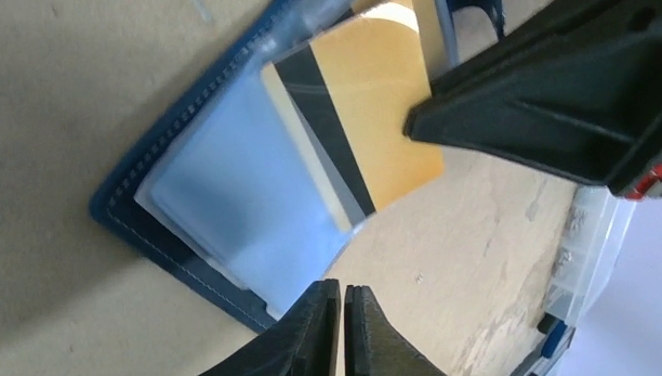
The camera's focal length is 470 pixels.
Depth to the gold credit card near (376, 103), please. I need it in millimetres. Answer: 167 millimetres
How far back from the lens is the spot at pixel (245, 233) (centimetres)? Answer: 15.6 centimetres
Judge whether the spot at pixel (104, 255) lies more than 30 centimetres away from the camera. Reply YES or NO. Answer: NO
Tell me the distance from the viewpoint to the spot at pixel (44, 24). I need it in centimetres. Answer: 10.9 centimetres
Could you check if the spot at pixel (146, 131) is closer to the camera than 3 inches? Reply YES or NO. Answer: NO
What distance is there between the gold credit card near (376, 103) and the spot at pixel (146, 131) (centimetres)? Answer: 7.7 centimetres
